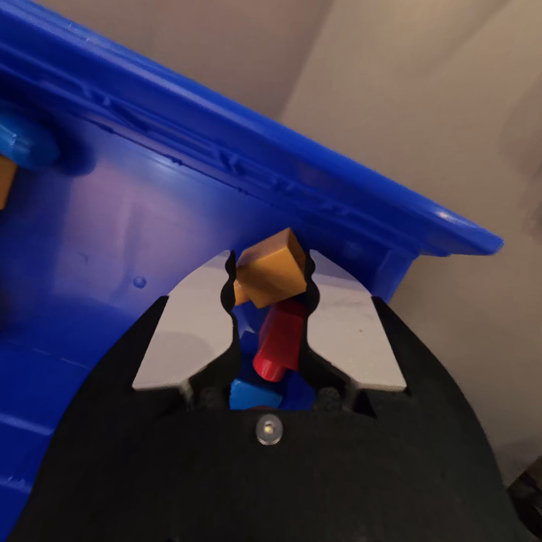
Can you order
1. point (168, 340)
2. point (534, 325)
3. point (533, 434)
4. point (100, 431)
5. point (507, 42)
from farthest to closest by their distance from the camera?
point (533, 434) > point (534, 325) > point (507, 42) > point (168, 340) > point (100, 431)

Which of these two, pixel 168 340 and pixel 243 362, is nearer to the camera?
pixel 168 340

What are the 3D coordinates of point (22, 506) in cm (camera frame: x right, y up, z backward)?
(-13.0, -12.3, -11.9)

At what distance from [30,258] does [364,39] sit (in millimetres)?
268

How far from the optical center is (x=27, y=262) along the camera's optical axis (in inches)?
6.63

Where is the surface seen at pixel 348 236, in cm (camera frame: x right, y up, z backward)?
(4.8, 2.2, -14.1)

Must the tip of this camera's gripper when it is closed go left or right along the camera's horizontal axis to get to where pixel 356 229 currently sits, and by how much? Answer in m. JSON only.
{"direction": "right", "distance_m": 0.043}

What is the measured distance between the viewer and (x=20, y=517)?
0.041 metres

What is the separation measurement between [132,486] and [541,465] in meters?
1.847

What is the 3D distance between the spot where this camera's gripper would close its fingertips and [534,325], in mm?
225

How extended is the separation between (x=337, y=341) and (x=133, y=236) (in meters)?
0.158

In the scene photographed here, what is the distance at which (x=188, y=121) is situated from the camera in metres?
0.070

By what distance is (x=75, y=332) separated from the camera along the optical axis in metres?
0.183

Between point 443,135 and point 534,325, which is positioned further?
point 534,325

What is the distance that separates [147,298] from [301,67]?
0.621 feet

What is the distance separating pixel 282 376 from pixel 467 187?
0.187m

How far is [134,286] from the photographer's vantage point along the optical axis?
0.569 ft

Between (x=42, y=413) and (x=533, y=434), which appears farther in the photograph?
(x=533, y=434)

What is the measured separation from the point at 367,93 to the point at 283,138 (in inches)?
5.10

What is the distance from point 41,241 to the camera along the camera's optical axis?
16.5 centimetres

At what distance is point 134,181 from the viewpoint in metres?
0.154

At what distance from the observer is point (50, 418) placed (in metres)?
0.153

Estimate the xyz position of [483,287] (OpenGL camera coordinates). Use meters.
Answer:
(0.164, -0.013, -0.176)

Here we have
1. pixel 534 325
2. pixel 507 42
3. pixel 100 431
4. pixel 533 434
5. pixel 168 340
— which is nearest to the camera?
pixel 100 431

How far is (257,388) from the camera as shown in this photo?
160 millimetres

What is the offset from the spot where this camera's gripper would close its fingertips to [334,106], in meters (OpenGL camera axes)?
(0.041, 0.095, -0.003)

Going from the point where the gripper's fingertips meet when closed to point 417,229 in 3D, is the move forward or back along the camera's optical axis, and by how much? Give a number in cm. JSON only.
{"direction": "back", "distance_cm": 6.7}
